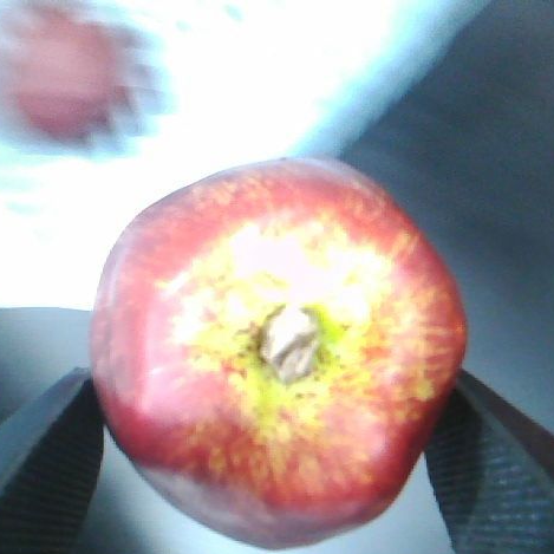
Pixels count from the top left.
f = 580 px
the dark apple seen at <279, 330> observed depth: 9.8 centimeters
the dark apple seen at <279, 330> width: 6.6 centimeters
